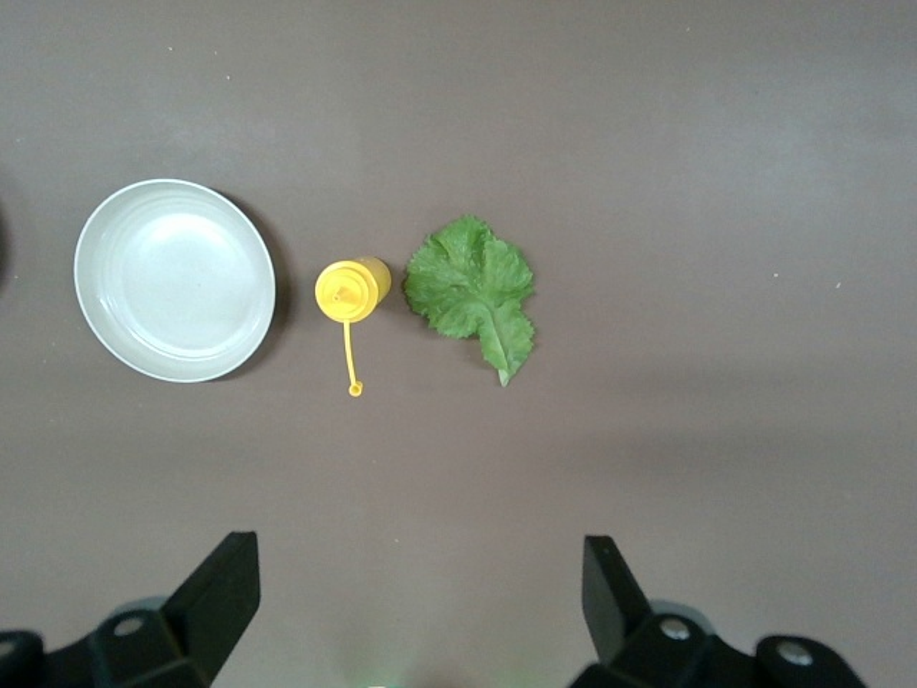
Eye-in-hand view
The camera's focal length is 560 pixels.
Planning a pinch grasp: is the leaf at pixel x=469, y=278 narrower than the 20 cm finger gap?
yes
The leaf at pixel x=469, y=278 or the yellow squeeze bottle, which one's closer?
yellow squeeze bottle
